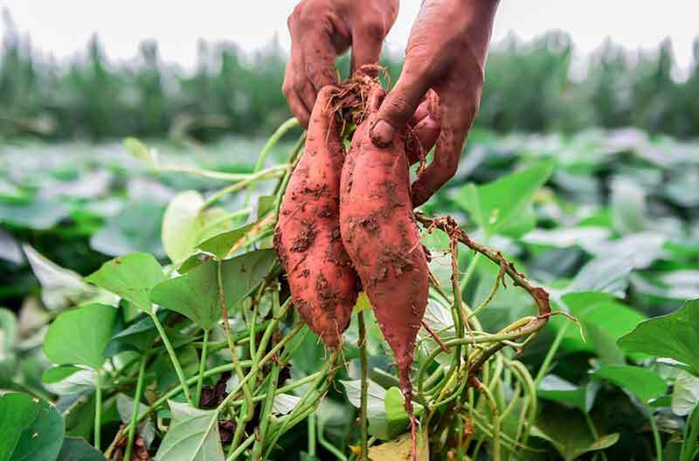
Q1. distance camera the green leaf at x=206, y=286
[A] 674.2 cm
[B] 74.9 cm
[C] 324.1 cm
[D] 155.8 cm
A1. [B] 74.9 cm

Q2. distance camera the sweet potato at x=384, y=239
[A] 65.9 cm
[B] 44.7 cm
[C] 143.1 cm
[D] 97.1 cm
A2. [A] 65.9 cm

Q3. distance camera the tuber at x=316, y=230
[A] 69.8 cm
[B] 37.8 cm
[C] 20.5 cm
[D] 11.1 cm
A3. [A] 69.8 cm

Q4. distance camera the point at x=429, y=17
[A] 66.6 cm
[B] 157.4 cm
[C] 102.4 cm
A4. [A] 66.6 cm

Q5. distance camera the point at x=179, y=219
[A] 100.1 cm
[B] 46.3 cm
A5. [A] 100.1 cm

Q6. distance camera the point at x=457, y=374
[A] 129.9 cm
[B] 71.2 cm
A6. [B] 71.2 cm

